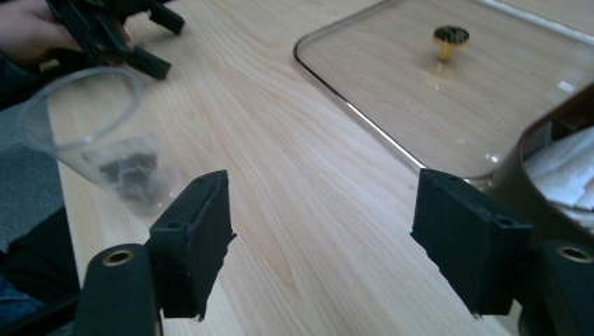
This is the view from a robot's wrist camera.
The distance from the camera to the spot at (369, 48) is 339 mm.
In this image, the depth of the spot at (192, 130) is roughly 287 mm.
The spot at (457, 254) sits 80 mm from the camera.
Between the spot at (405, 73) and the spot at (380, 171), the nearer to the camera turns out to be the spot at (380, 171).
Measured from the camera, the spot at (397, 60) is 320 mm away.
